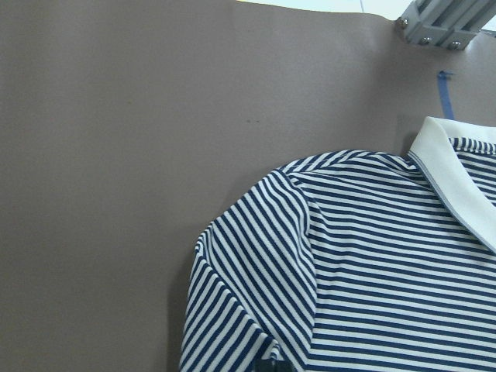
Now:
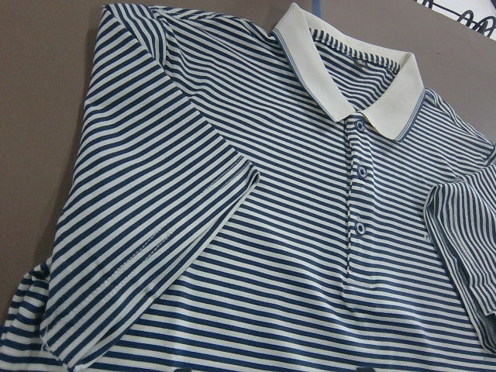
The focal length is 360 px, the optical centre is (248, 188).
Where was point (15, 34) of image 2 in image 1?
[172, 243]
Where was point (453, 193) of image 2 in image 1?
out of view
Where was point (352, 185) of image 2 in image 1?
out of view
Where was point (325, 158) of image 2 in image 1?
[493, 298]
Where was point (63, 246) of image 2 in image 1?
out of view
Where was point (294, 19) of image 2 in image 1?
[432, 137]
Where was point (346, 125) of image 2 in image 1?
out of view
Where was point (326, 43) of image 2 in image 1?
[469, 150]
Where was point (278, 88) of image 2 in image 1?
[425, 222]
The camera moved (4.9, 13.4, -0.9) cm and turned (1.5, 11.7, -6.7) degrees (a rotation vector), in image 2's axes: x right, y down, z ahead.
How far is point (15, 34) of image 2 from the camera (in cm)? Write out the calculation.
In image 1: (172, 243)
Lens distortion: small
Without the rotation = (172, 243) rotated by (-1.5, -11.7, 6.7) degrees = (83, 242)
Disparity in y = 242 - 34 = 208 px
Pixels from centre = 242 - 188 = 54 px
Depth = (focal length · move down - pixels from centre · move ahead) / disparity = (360 · 13.4 - 54 · (-0.9)) / 208 = (4824 - (-48.6)) / 208 = 4872.6 / 208 = 23.4 cm
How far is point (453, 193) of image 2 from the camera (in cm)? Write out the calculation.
In image 1: out of view, so can't triangulate
Depth by eye ≈ 33.5 cm
